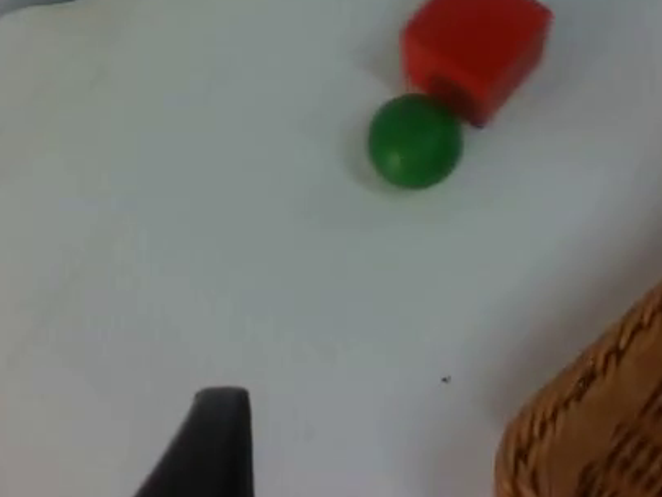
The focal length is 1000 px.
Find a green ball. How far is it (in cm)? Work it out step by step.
Pixel: (417, 139)
Opposite edges: (373, 116), (452, 169)
Apparent size = √((452 − 373)² + (169 − 116)²) = 95 px
Actual size ≈ 4.3 cm
Distance from the camera = focal length × actual size / apparent size = 1000 × 4.3 / 95 = 45.3 cm
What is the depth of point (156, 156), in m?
0.507
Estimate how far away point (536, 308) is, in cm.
44.7
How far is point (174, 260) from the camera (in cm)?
48.3
